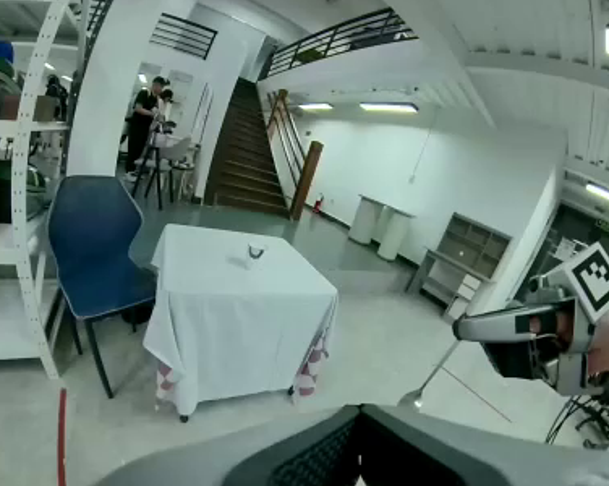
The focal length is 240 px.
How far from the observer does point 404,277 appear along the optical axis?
10.384 feet

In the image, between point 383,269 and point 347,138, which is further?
point 347,138

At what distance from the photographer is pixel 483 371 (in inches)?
67.92

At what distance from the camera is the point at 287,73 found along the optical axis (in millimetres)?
5070

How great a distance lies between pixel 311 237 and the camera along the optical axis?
11.271 feet

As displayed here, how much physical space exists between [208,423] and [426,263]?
10.299 ft

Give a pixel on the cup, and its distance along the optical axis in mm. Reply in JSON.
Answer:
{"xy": [251, 253], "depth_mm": 940}

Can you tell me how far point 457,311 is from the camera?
8.307ft

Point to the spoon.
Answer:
[413, 396]

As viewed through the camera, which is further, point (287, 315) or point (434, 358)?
point (434, 358)

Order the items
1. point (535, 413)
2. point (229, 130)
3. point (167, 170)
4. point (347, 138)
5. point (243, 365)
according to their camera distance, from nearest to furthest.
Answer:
point (243, 365) → point (535, 413) → point (167, 170) → point (229, 130) → point (347, 138)

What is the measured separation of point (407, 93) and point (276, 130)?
9.248 ft

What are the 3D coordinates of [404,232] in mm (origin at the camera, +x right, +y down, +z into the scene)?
(1483, -194, 3504)

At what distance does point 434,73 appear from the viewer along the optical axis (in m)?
2.492

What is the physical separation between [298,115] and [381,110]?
2.883 metres

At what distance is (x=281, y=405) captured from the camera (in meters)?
1.101

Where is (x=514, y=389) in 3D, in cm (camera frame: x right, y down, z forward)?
(195.5, 136.2, 149.3)

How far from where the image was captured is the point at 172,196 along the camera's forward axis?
3.015 m

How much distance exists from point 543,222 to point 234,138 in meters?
5.704
